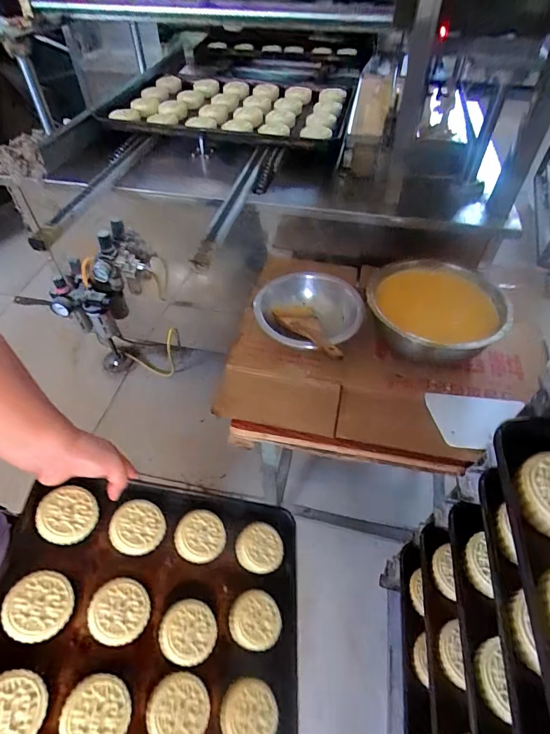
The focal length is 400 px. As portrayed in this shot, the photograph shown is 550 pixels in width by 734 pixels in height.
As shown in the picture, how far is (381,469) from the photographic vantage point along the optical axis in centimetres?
112.2

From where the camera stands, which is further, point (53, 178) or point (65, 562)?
point (53, 178)

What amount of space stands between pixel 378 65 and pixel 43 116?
1209 millimetres

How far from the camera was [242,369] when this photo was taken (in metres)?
0.690

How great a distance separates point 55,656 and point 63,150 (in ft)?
3.052

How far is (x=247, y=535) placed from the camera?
62.3cm

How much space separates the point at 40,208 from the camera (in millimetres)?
926

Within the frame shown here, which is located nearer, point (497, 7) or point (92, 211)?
point (497, 7)

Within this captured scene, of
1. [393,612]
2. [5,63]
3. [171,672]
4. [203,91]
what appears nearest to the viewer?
[171,672]

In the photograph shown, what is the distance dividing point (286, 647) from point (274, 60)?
1.721 m

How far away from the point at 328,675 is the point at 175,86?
1.509 meters

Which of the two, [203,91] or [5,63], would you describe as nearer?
[203,91]

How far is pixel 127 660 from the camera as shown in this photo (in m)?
0.497

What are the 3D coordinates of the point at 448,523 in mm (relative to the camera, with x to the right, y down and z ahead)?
(218, 197, 505)

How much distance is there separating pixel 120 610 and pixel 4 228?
69.94 inches

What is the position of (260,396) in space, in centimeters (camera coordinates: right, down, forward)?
(-2.5, 4.9, 66.6)

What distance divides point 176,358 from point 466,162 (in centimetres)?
99.6

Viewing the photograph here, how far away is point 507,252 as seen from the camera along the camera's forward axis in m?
1.655

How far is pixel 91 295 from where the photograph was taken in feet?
3.489

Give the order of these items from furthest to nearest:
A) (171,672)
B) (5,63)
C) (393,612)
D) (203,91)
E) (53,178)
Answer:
(5,63), (203,91), (53,178), (393,612), (171,672)

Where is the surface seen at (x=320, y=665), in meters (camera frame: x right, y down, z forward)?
(0.102, 0.669, 0.904)

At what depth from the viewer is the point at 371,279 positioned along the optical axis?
2.597 ft

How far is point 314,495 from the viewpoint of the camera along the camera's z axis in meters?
1.174
